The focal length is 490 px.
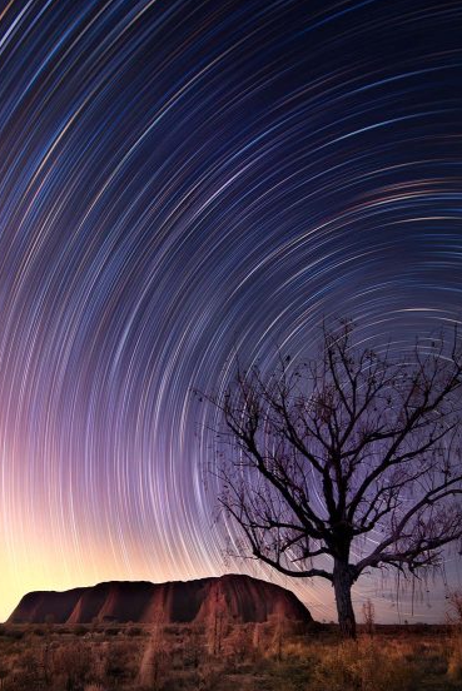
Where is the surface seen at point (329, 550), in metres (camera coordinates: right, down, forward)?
(3.15, 6.69, 15.12)

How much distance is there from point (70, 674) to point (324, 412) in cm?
1039

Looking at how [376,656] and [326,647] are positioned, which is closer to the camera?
[376,656]

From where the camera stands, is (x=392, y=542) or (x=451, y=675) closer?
(x=451, y=675)

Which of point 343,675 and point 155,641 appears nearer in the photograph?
point 343,675

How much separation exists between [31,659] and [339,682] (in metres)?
9.06

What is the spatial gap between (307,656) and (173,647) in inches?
214

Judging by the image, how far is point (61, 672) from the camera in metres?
9.74

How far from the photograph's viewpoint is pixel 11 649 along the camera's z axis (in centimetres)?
1619

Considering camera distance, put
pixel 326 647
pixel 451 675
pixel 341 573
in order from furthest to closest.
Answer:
pixel 341 573, pixel 326 647, pixel 451 675

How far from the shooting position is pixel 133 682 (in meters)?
8.96

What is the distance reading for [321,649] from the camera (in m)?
12.1

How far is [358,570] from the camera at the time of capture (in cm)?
1473

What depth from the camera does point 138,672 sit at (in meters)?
9.80

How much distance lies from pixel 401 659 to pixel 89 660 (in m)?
7.43

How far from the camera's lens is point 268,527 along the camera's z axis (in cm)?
1540

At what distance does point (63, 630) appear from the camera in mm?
28582

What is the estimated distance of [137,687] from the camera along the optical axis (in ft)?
26.5

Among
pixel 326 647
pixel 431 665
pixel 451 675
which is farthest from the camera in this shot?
pixel 326 647

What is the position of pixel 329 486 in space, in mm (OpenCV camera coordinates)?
(3221, 4773, 15692)

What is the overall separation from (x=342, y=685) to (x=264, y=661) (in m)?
4.49

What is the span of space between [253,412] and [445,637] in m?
9.24

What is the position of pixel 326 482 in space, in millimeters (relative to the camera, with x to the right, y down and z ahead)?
(3108, 4664, 15747)
